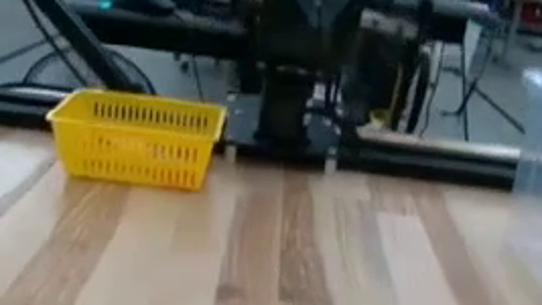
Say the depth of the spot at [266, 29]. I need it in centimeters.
Approximately 51.9 centimeters
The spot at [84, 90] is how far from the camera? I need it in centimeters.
Approximately 68.3 centimeters
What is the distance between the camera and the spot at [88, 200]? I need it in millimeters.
Approximately 567 millimeters
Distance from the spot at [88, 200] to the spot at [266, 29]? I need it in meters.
Approximately 0.210 meters
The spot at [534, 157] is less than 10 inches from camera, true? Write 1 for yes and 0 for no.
0
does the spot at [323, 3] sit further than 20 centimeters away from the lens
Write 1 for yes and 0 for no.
1
